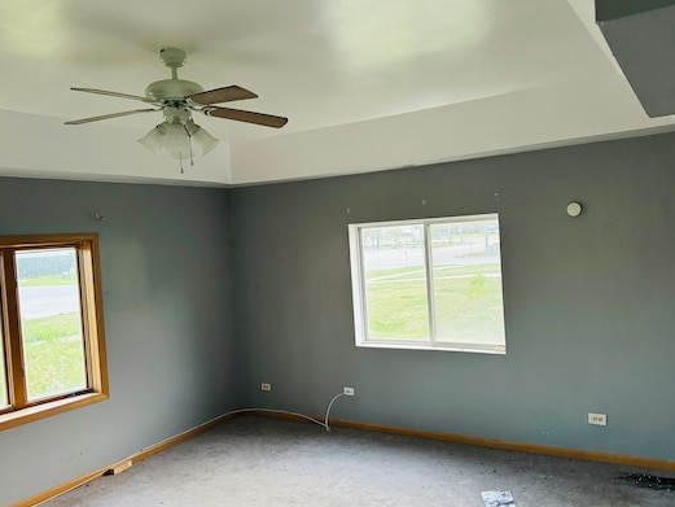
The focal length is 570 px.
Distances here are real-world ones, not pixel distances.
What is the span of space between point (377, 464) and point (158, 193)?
2.99 m

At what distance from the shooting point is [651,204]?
3.94m

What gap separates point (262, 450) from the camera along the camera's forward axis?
16.1 ft

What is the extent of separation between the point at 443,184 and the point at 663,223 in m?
1.66

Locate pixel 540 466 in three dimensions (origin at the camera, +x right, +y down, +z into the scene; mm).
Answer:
(1507, 1574, 4181)

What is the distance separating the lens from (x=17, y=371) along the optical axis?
4.22 metres

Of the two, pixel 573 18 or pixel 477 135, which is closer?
pixel 573 18

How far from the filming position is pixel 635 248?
13.2 feet

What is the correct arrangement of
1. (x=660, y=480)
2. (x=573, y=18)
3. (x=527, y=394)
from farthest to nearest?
(x=527, y=394), (x=660, y=480), (x=573, y=18)

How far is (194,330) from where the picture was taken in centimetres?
551

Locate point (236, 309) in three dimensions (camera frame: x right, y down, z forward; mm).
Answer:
(-1039, 575, 5956)

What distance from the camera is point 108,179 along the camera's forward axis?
4.68 m

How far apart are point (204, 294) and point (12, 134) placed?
232cm

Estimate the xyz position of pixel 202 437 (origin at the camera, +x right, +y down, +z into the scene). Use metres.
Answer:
(-1.24, 1.70, 5.35)

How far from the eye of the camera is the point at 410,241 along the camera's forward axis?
200 inches

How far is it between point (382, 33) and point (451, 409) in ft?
10.8

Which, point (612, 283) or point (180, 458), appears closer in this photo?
point (612, 283)

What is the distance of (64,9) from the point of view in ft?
7.28

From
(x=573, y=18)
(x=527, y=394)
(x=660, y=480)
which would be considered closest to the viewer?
(x=573, y=18)

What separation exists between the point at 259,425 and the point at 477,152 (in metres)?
3.27

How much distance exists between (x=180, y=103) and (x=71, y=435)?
295 centimetres

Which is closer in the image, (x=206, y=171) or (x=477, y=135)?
(x=477, y=135)

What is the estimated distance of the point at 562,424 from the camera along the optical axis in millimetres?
4342
